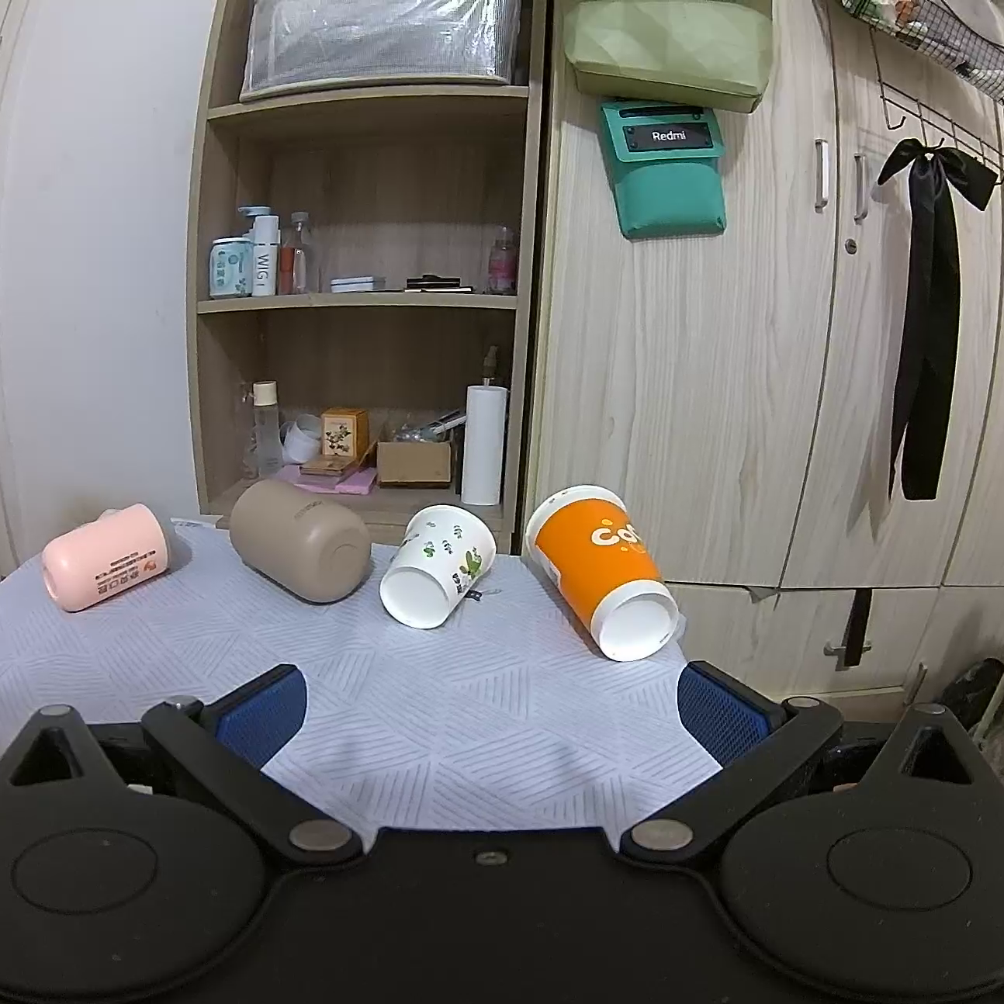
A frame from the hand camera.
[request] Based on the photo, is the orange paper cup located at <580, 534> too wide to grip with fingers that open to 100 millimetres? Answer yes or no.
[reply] no
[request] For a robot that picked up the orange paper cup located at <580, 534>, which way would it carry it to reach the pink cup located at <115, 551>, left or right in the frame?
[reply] left
